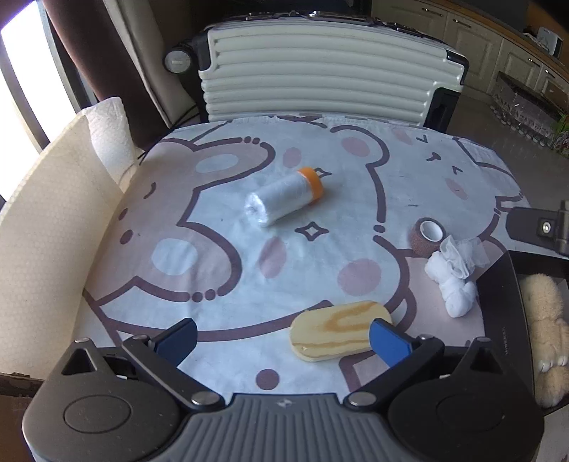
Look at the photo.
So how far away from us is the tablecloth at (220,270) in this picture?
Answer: Its depth is about 28.1 cm.
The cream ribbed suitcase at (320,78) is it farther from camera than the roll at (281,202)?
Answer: yes
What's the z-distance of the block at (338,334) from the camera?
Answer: The block at (338,334) sits about 21.8 cm away.
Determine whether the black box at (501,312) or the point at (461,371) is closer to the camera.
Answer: the point at (461,371)
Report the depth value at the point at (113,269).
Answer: 29.6 cm from the camera.
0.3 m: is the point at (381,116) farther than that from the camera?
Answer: yes
